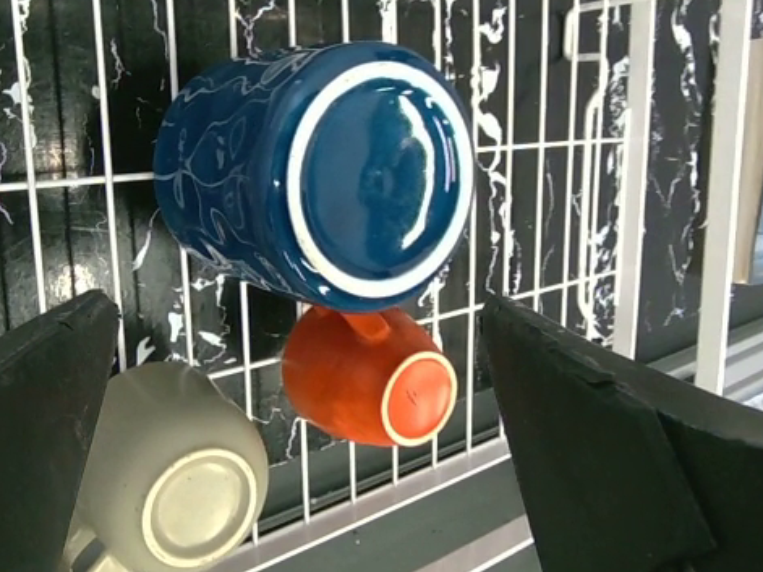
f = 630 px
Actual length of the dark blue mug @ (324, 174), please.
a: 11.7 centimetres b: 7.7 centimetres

a

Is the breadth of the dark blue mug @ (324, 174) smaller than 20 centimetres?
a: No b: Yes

b

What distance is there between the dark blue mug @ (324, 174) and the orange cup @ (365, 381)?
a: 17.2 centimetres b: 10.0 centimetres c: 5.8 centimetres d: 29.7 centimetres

b

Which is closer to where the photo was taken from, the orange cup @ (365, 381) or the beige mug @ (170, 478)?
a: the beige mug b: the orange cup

a

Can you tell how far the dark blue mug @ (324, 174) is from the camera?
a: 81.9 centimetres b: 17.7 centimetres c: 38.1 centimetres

b

